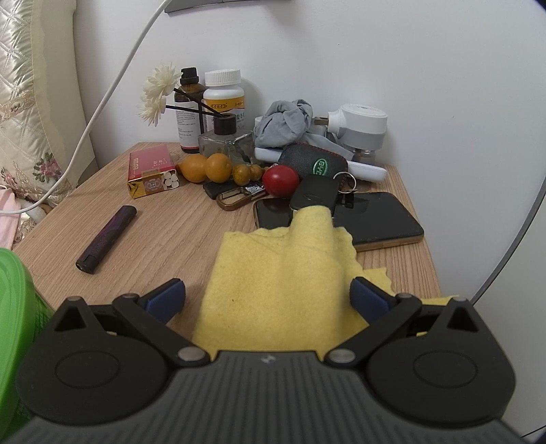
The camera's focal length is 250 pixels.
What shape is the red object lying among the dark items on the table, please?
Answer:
Round, like a ball
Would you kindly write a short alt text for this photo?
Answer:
Gripper facing a yellow cloth on a cluttered wooden table
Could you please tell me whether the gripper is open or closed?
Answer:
It is open.
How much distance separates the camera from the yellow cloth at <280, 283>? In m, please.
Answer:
0.118 m
